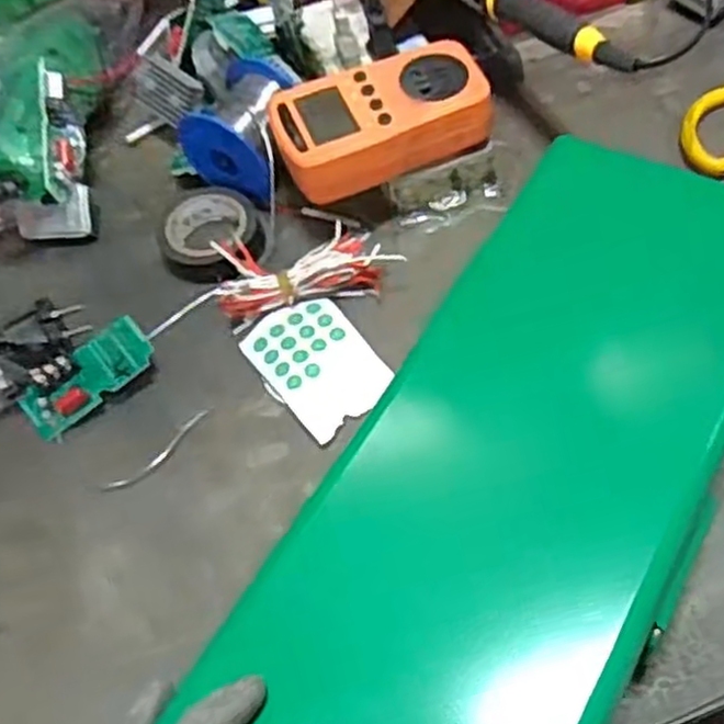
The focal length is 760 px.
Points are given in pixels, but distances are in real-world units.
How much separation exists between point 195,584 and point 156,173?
314mm

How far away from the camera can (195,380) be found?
484 mm

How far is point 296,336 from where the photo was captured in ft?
1.584

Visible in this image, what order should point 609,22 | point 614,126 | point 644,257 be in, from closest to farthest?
1. point 644,257
2. point 614,126
3. point 609,22

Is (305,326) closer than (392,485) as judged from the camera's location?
No

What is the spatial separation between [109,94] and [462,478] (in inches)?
16.97

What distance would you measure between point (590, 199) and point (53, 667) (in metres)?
0.359

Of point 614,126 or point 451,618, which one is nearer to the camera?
point 451,618

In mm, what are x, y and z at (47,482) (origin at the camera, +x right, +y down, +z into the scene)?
(-170, 73, 464)

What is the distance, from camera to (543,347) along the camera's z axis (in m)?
0.373

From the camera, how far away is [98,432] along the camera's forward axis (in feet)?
1.564

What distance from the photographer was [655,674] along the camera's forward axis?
329 mm

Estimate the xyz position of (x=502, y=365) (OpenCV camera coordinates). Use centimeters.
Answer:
(7.1, 0.3, 37.1)

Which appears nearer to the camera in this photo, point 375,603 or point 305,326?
point 375,603

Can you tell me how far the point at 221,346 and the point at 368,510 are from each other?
187 mm

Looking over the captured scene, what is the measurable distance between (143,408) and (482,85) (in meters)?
0.277

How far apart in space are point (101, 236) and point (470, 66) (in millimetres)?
259

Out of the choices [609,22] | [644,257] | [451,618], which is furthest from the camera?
[609,22]

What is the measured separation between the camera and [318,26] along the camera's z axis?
0.595 meters

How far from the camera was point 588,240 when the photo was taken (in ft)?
1.276

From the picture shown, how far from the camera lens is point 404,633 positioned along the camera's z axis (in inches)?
12.73

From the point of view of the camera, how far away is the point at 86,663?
1.271 feet

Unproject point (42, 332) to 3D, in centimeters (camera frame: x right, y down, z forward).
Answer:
(-17.7, -0.9, 49.8)
